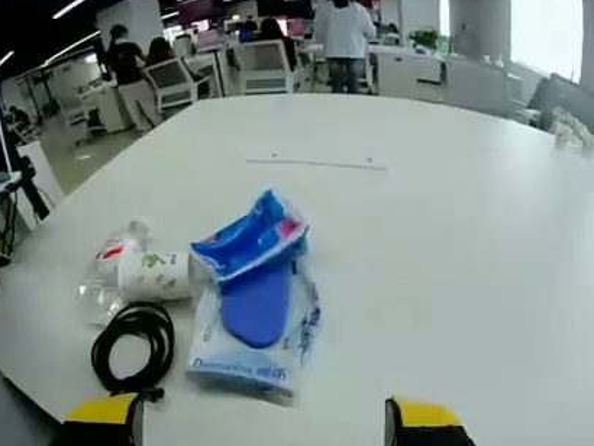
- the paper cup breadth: 5.5 cm
